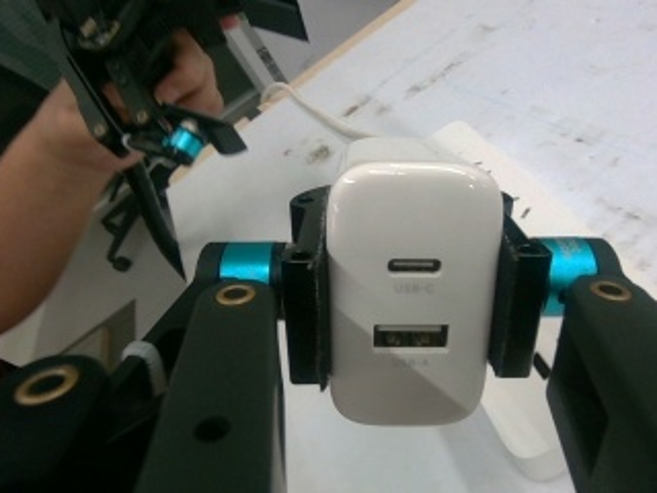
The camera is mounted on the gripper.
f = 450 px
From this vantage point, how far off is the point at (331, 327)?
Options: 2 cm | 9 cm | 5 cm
9 cm
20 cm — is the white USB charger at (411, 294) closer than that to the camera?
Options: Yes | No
Yes
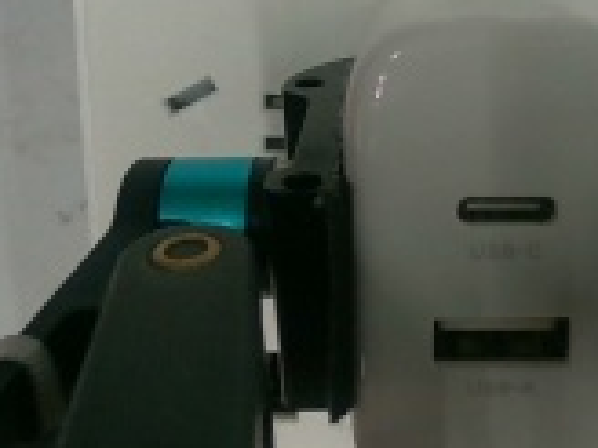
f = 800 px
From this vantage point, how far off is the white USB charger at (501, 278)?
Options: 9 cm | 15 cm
9 cm
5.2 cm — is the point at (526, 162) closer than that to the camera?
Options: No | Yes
No
